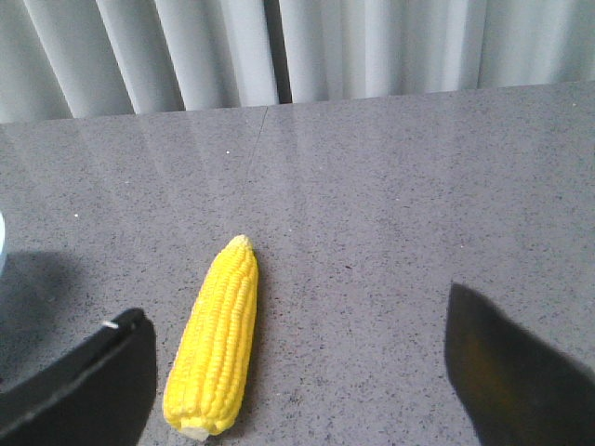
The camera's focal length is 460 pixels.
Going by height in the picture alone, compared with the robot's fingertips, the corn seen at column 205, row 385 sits lower.
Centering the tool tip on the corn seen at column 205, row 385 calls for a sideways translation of 60 millimetres left.
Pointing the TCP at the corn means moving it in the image down.
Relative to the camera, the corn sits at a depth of 290 millimetres.
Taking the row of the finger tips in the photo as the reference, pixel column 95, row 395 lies below it.
